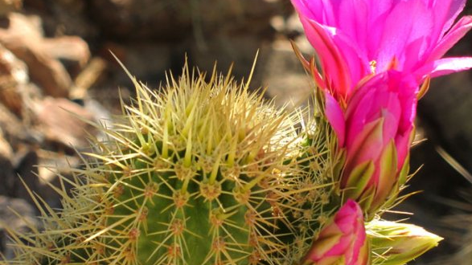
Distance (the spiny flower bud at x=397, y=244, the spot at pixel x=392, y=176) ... 35mm
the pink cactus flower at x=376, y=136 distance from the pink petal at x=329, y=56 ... 34mm
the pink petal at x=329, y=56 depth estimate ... 373mm
